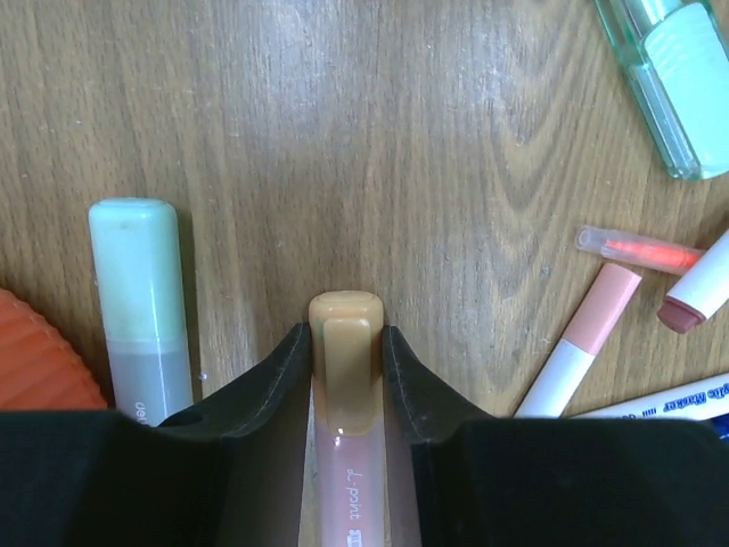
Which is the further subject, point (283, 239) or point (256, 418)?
point (283, 239)

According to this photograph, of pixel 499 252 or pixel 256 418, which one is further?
pixel 499 252

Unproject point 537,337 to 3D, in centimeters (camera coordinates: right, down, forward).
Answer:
(6.1, 2.1, 15.9)

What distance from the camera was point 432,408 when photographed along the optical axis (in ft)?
0.262

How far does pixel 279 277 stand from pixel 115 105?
71 millimetres

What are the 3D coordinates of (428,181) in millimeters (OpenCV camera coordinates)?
(20, -31, 143)

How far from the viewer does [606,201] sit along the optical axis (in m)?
0.148

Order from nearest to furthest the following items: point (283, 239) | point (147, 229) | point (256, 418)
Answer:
point (256, 418) < point (147, 229) < point (283, 239)

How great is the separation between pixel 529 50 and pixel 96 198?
0.141m

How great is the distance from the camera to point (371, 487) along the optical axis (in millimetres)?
154

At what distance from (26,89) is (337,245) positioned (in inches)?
4.02

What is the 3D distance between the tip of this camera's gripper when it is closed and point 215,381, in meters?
0.050

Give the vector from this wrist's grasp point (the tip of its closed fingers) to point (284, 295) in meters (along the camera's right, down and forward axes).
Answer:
(-0.022, -0.013, 0.001)

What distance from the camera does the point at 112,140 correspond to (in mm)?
134

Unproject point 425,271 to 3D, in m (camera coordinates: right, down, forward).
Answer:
(0.019, -0.002, 0.150)

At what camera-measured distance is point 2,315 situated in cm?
11.8

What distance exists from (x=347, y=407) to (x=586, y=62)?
5.12 inches

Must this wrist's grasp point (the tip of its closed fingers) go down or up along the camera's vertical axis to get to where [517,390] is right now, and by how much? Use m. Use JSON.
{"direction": "down", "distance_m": 0.022}

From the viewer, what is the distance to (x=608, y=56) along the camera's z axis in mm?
136

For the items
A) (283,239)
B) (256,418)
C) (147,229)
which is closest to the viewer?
(256,418)

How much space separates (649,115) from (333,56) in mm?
99

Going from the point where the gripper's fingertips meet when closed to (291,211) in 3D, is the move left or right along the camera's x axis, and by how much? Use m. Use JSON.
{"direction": "left", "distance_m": 0.018}

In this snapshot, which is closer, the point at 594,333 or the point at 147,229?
the point at 147,229

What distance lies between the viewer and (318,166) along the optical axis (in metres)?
0.140

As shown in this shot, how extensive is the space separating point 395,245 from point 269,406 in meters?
0.079

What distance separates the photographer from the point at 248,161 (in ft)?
0.453

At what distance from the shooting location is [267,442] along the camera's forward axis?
0.249 ft
